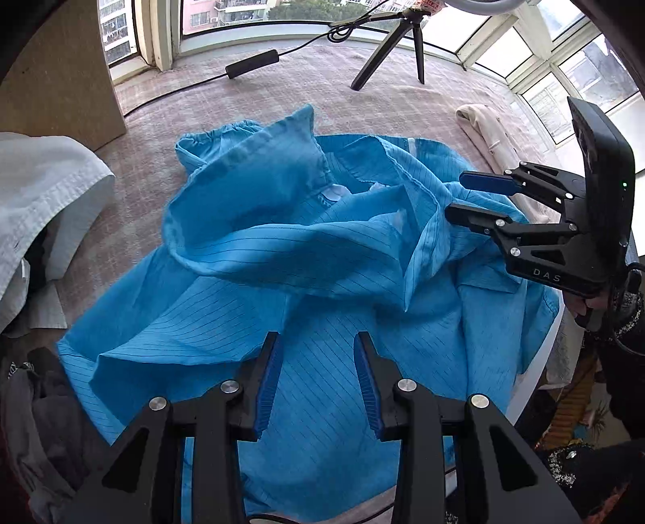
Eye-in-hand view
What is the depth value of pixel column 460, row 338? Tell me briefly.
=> From where the picture was taken, pixel column 460, row 338 is about 20.1 cm away.
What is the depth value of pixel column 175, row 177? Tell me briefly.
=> From where the picture was taken, pixel column 175, row 177 is about 19.1 cm away.
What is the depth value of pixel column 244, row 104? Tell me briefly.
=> From where the picture was taken, pixel column 244, row 104 is about 23.0 cm away.
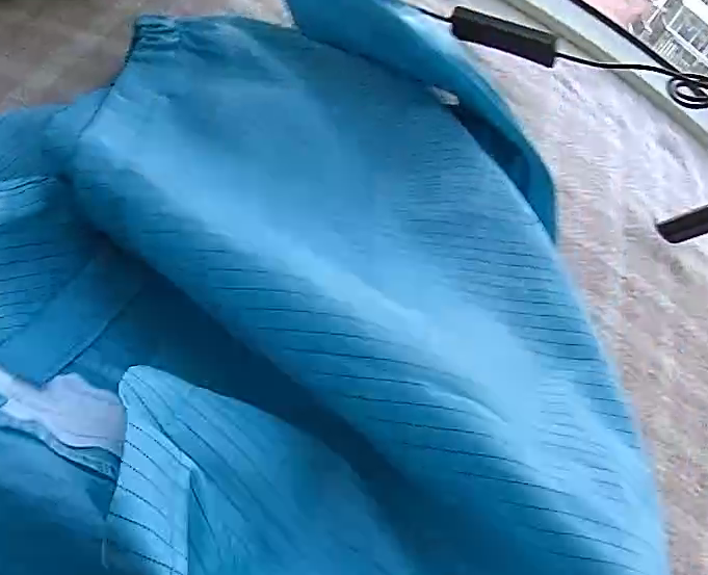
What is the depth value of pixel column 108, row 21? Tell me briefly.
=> From where the picture was taken, pixel column 108, row 21 is about 29.3 cm away.
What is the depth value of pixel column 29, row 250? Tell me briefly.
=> From where the picture was taken, pixel column 29, row 250 is about 16.8 cm away.
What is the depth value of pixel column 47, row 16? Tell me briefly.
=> From where the picture was taken, pixel column 47, row 16 is about 28.4 cm away.
